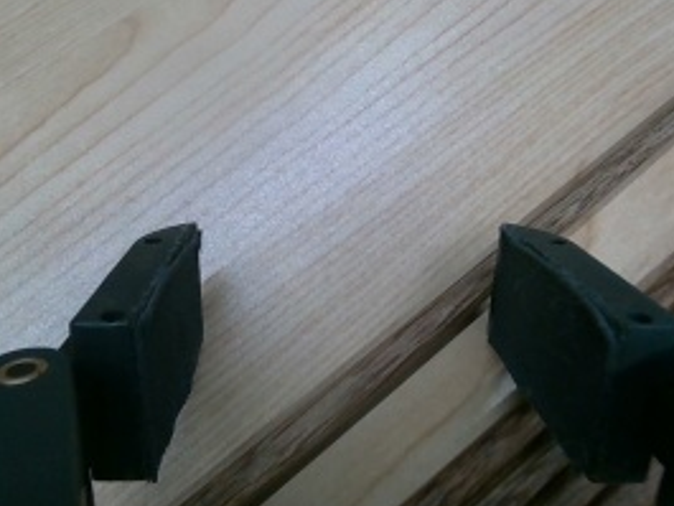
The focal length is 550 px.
Can you measure the spot at (100, 380) to the spot at (527, 275), in centimeters? ~6.0 centimetres
Depth reading at the spot at (100, 380), in centimeters? The depth is 6.5 centimetres.
Compare the spot at (377, 31) with the spot at (390, 446): which one is closer to the camera? The spot at (390, 446) is nearer the lens.
Depth estimate for the spot at (263, 492), please. In centimeters, please. The depth is 9.8 centimetres.
Camera-to-spot at (67, 16) range, in centimeters? Approximately 12.7 centimetres.
Give the depth of the spot at (527, 275) relative to the camera. In centimeters, please. 8.3 centimetres, roughly.
